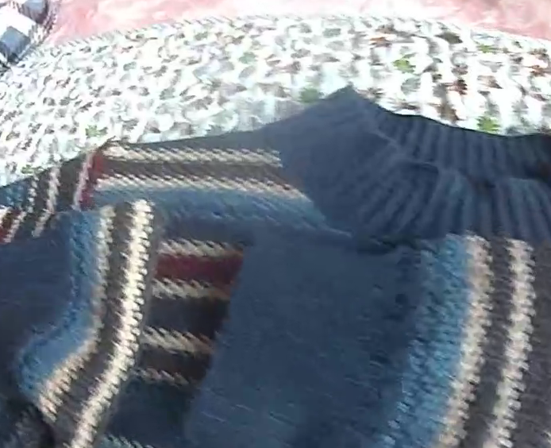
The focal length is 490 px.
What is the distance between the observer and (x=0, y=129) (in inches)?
14.98

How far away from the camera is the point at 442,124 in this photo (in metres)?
0.239

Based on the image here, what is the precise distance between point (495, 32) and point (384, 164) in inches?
5.82

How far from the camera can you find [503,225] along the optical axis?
0.196m

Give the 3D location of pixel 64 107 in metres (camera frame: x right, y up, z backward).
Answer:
(-0.160, 0.099, -0.356)

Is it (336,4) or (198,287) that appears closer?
(198,287)

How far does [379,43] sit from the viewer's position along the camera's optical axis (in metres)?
0.296

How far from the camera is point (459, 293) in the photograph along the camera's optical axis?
175 mm

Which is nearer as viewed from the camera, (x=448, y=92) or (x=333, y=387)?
(x=333, y=387)

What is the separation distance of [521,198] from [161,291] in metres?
0.172

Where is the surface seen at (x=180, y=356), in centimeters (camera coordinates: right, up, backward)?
(-4.1, -5.7, -20.4)

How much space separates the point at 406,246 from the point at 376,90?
0.112 metres

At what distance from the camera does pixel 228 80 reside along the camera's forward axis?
30.9cm

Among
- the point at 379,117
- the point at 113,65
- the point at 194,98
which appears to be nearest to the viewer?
the point at 379,117

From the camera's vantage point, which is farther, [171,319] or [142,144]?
[142,144]

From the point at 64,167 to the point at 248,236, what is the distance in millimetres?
145

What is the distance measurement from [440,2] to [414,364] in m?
0.271

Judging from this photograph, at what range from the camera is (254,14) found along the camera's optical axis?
35.9 centimetres

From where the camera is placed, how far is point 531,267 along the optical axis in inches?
6.85

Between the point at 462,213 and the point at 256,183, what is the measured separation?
0.099 meters

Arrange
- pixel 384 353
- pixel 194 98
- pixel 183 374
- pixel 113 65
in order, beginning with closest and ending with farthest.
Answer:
pixel 384 353
pixel 183 374
pixel 194 98
pixel 113 65

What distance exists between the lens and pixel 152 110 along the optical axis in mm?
316

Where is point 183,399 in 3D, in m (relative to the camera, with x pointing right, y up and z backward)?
(-0.038, -0.073, -0.192)
